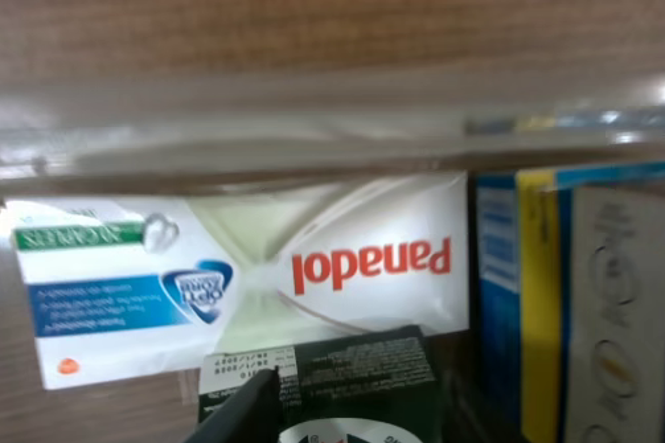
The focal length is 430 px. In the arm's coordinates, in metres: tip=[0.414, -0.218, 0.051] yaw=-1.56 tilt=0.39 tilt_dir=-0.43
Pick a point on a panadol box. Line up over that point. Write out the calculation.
Panadol box: pixel (362, 258)
Spot straight below the gripper: (343, 352)
Gap right in the picture ≈ 0.006 m
Gap up in the picture ≈ 0.025 m
Picture right, in the arm's axes = (cos(yaw), sin(yaw)) = (cos(-1.56), sin(-1.56)) = (0.011, -1.000)
Picture up, in the arm's axes = (-sin(yaw), cos(yaw)) = (1.000, 0.011)
Move = gap right × picture right + gap up × picture up = 0.006 × (0.011, -1.000) + 0.025 × (1.000, 0.011) = (0.025, -0.006) m
New position = tip + move = (0.414, -0.218) + (0.025, -0.006) = (0.439, -0.224) m
Distance to move = √(0.025² + (-0.006)²) = 0.026 m
Lined up before moving (within 0.02 m)? 0.026 ≥ 0.02, so no
